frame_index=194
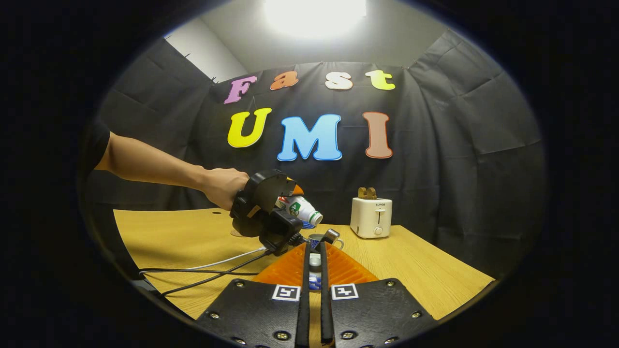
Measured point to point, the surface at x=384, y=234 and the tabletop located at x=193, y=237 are 66.0cm apart.
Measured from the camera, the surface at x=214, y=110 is 94.1cm away.
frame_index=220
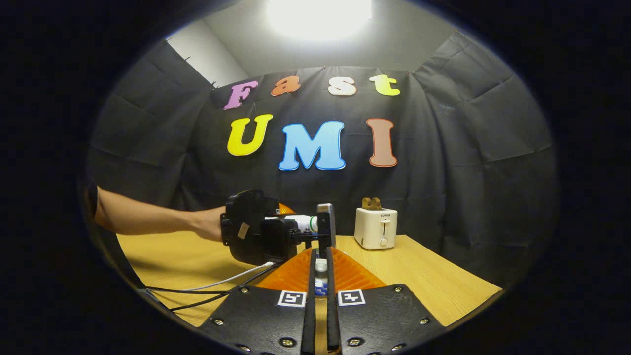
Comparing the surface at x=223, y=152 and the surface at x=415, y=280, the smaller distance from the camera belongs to the surface at x=415, y=280.
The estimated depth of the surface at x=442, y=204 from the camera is 63.0cm.
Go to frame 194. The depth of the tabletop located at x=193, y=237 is 35.6cm.
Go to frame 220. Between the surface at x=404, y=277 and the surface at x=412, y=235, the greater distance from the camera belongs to the surface at x=412, y=235.
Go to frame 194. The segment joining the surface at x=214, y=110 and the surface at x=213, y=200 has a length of 113.7cm.
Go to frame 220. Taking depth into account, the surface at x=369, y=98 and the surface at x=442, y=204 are 81.6cm apart.
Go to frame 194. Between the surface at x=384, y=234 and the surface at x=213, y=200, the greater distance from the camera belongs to the surface at x=384, y=234.
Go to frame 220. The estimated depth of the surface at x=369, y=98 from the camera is 80.3cm.
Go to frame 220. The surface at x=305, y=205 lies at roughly 79.5cm from the camera.
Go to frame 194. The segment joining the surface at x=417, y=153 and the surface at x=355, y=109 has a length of 45.1cm.
